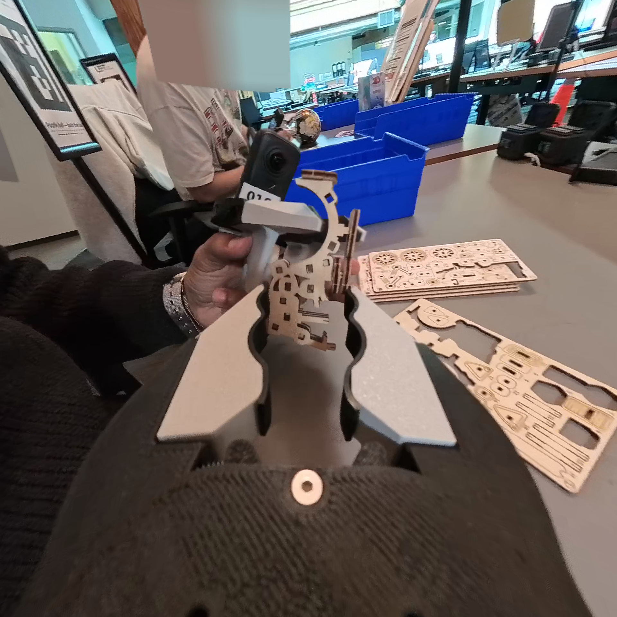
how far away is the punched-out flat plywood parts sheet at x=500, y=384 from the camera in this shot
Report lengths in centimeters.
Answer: 20.2 cm.
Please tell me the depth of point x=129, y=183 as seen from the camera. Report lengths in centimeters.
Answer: 84.6 cm.
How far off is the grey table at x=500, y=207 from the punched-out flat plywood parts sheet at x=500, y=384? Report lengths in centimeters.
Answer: 35.5 cm.
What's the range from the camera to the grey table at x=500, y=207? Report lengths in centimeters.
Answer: 42.2 cm.
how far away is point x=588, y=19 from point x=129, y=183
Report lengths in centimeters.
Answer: 523.1 cm.
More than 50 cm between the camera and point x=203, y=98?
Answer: Yes.
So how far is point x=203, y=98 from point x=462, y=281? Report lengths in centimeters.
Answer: 89.7 cm.
